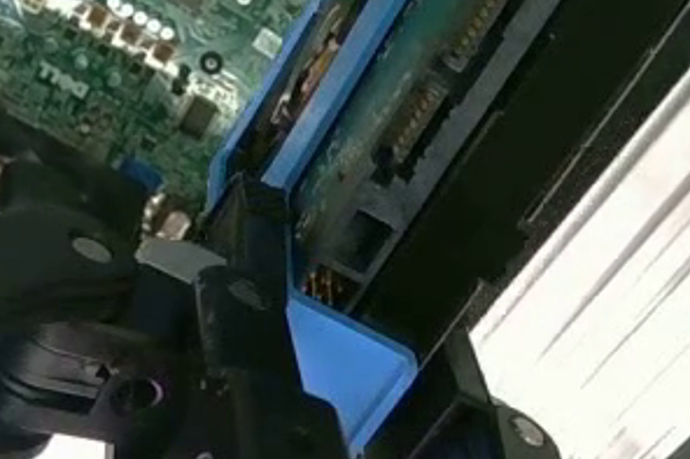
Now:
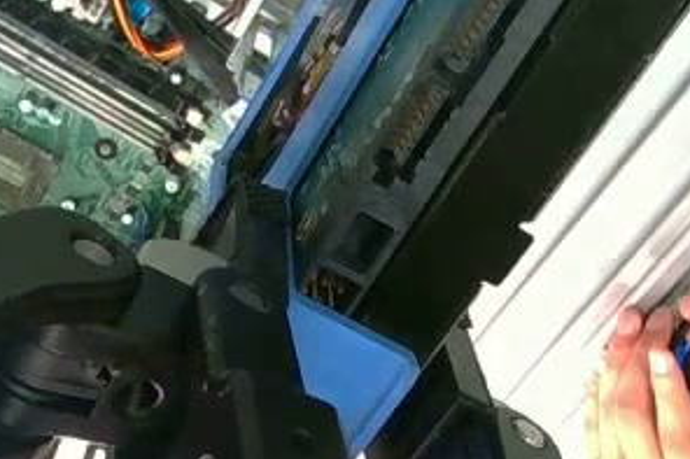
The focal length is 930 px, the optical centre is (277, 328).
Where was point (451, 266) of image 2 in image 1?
moved
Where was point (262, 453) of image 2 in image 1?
on the gripper
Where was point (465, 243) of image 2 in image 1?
moved
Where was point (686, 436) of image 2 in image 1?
out of view
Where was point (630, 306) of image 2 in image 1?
out of view
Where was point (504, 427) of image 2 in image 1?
on the gripper
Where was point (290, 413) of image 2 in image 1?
on the gripper
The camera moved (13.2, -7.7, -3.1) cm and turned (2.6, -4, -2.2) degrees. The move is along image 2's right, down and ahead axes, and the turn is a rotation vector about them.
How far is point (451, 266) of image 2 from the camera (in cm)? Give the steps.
Same point in image 1: it moved, so can't triangulate
Estimated depth ~ 12.6 cm
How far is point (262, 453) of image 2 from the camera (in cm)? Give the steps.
Same point in image 1: it moves with the camera, so can't triangulate
Estimated depth ~ 8.4 cm
